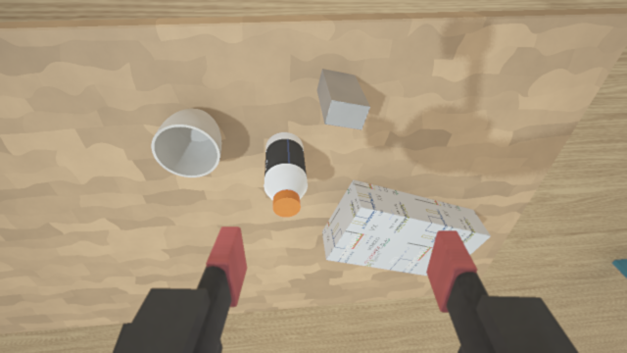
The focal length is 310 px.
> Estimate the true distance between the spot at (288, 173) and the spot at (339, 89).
Approx. 10.4 cm
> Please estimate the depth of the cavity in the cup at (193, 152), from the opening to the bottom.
Approx. 5.5 cm
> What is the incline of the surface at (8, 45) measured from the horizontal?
Approx. 0°
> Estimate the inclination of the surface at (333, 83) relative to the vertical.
Approx. 0°
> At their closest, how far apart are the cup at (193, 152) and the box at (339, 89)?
Approx. 11.9 cm
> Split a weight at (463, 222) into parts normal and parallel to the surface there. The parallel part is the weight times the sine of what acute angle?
Approx. 90°
